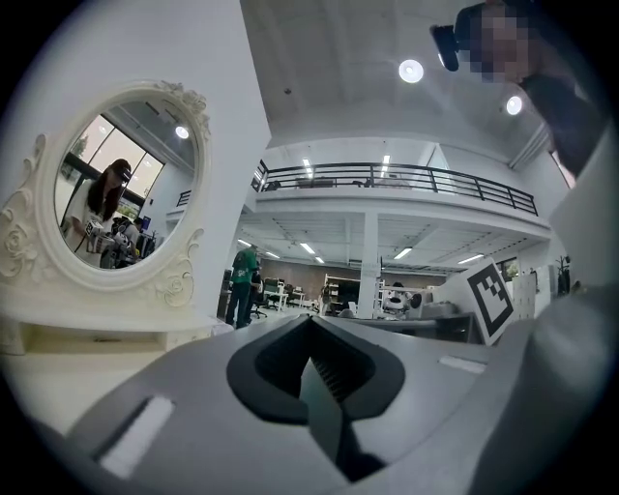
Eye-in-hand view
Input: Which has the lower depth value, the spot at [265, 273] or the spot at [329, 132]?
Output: spot at [329, 132]
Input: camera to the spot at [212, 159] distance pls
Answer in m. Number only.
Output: 0.50
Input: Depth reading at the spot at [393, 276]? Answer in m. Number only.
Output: 4.99
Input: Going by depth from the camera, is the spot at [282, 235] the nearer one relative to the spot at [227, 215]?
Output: no
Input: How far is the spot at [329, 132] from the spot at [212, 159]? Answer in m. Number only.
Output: 4.27
